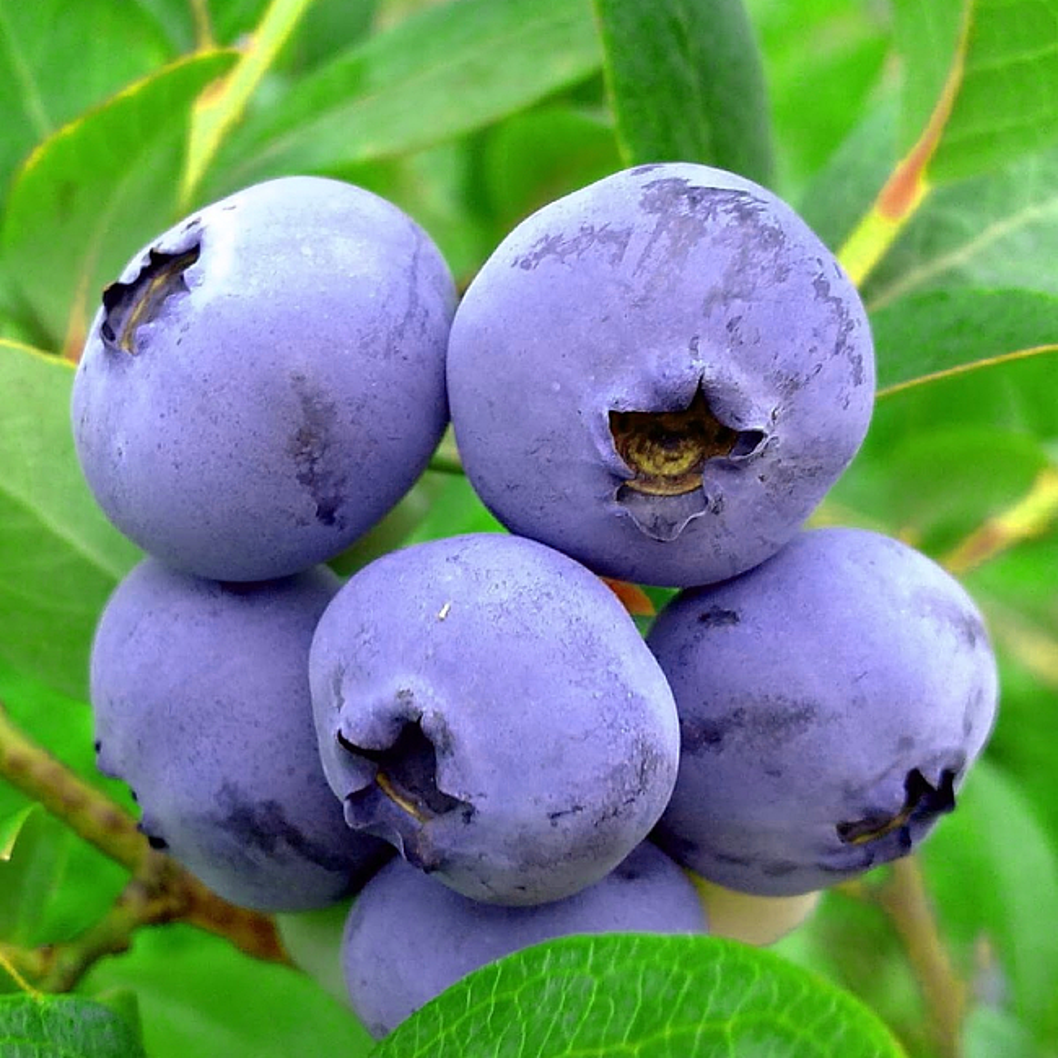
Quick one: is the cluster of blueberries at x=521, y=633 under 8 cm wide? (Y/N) Y.
